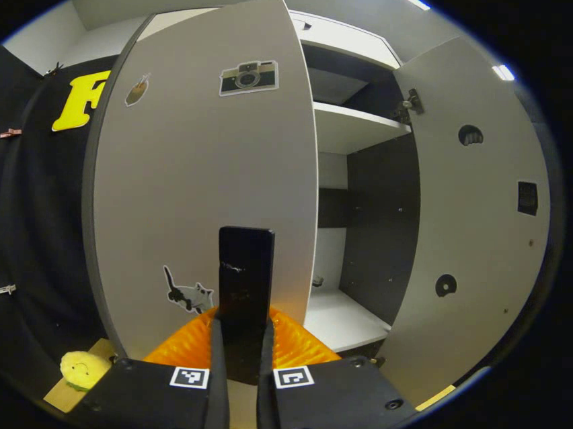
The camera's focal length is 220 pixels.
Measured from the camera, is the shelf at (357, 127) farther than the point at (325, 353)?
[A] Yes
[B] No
[A]
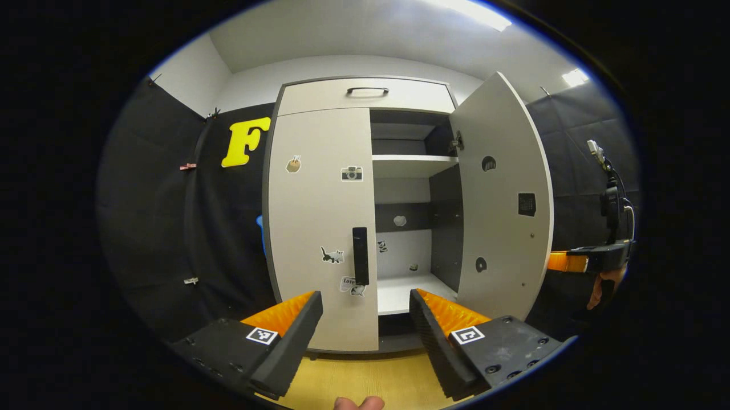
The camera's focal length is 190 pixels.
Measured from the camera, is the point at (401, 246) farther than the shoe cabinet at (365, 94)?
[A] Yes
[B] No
[A]
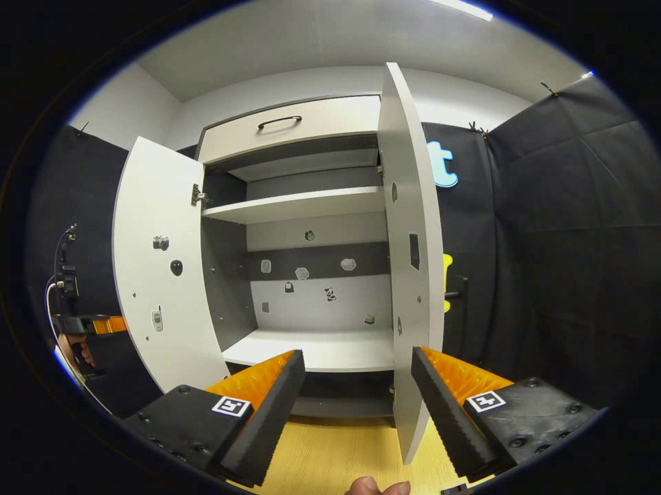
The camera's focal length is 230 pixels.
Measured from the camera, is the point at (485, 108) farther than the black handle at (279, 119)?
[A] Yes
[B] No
[A]
